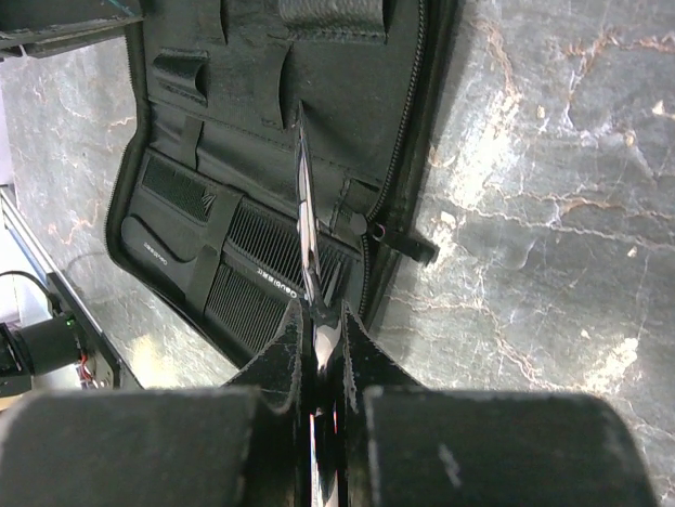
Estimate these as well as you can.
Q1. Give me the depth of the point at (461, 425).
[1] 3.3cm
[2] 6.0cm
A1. 1

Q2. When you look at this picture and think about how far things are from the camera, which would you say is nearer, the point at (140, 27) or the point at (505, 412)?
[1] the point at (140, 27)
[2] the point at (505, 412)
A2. 2

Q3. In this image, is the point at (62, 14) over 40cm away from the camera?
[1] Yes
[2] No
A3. 2

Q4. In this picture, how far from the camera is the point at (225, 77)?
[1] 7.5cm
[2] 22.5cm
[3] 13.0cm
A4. 2

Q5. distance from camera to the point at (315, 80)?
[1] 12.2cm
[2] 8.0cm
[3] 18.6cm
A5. 3

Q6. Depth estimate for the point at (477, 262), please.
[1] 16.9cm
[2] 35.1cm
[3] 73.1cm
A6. 1

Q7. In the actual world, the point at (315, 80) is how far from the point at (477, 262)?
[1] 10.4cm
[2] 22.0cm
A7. 1

